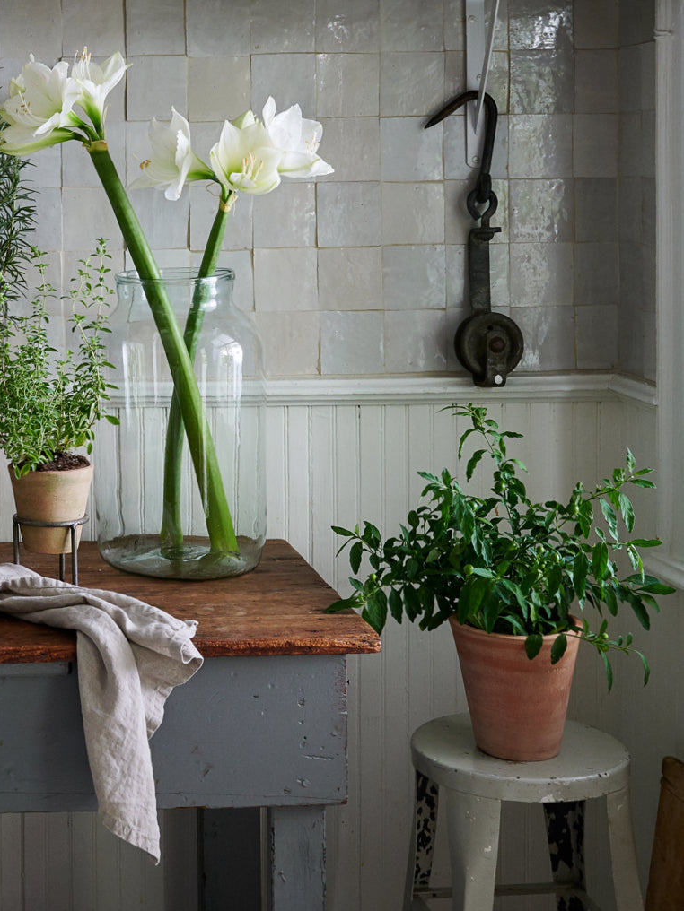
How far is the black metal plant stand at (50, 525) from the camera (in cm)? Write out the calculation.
Edges: (12, 517), (89, 517)
True size ≈ 11.2 cm
Size in pixels = 89 − 12 = 77 px
Focal length ≈ 1030 px
Depth = focal length × true size / size in pixels = 1030 × 11.2 / 77 = 149.8 cm
